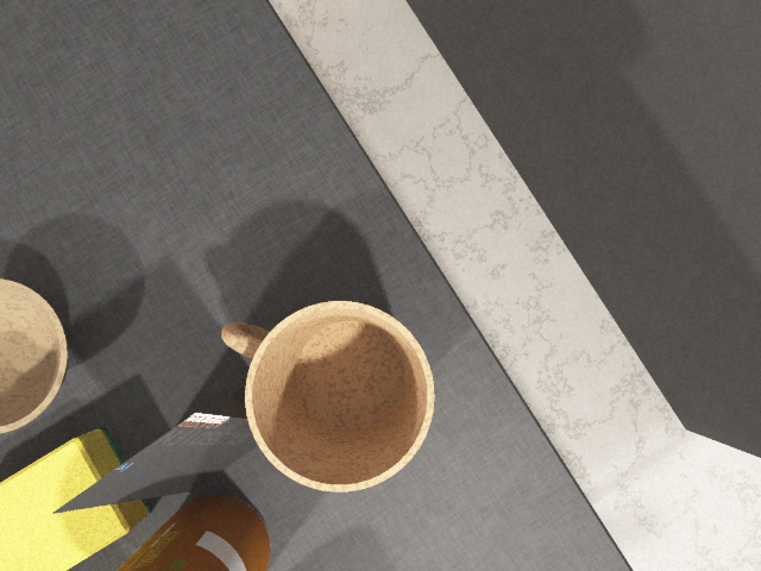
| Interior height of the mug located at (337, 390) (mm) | 87 |
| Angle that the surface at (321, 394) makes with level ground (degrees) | 0 |
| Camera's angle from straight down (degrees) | 3 |
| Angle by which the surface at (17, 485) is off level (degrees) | 1 |
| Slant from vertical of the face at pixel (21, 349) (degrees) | 90 |
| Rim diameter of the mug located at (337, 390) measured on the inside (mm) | 80 |
